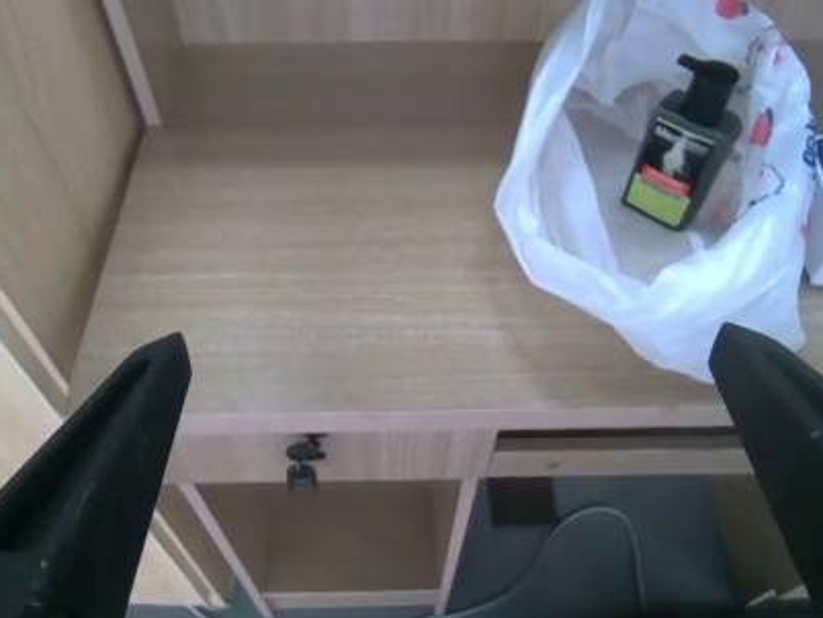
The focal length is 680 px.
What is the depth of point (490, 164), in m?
0.63
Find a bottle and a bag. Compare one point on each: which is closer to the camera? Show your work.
Bottle: at (692, 136), depth ≈ 51.6 cm
Bag: at (664, 283), depth ≈ 43.0 cm
Depths: 43.0 < 51.6
Closer to the camera: bag
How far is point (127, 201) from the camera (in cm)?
59.8
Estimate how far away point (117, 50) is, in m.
0.61
